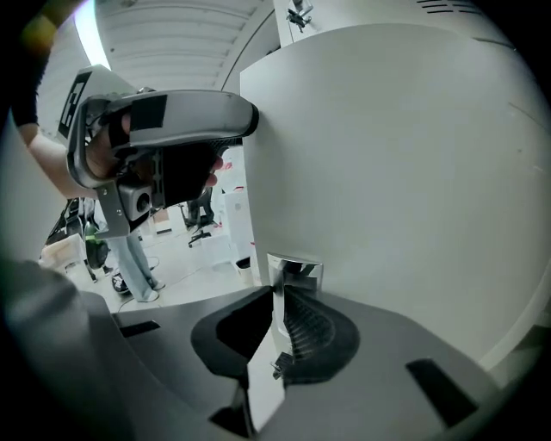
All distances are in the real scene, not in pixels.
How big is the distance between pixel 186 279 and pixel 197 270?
0.186 meters

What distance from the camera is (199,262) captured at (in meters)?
1.648

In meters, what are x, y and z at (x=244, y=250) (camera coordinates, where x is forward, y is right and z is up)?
(1.312, -0.346, -0.293)

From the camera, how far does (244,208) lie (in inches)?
50.92

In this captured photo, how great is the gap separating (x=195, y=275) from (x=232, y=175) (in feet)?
4.085

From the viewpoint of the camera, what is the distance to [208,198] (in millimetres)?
2284

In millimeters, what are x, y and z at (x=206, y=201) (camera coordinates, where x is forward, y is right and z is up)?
(2256, -1339, 393)

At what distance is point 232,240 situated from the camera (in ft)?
4.108

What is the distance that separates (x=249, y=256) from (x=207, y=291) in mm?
560

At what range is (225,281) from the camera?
1.242 metres

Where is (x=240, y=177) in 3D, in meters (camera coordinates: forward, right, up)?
(1.267, -0.377, 0.451)

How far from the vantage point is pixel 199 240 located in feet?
7.848

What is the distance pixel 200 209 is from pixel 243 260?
160.7 cm

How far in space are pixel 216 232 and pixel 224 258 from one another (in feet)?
1.160

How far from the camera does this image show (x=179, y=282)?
48.07 inches

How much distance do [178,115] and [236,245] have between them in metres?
1.309

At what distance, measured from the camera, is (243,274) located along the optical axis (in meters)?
1.084

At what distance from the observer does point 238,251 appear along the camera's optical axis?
1286 millimetres
